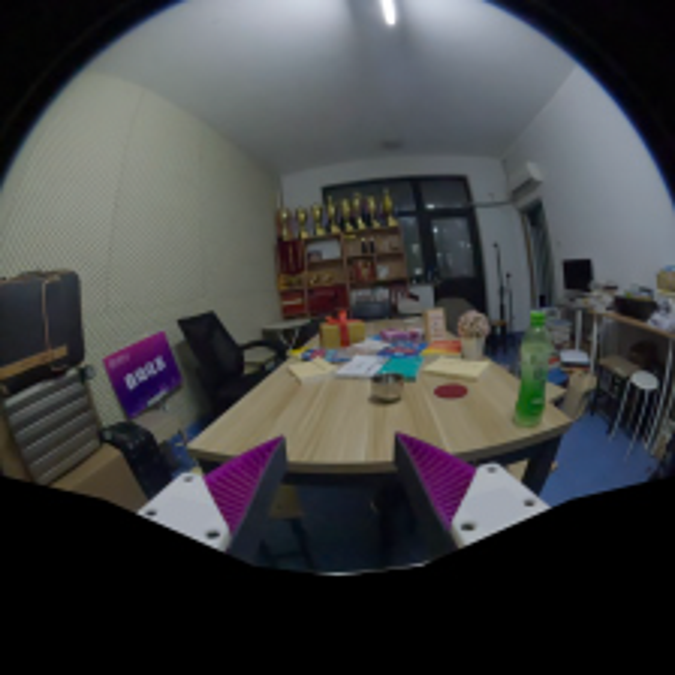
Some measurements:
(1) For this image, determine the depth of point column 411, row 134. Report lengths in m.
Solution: Around 2.614 meters.
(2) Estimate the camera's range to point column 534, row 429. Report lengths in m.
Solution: Around 0.375 meters.
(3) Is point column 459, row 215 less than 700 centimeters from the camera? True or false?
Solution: True.
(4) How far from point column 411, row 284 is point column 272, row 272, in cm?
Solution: Around 201.7 centimeters.
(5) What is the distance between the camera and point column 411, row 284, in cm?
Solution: Around 367.4 centimeters.
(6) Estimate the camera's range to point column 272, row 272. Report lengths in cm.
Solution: Around 366.9 centimeters.
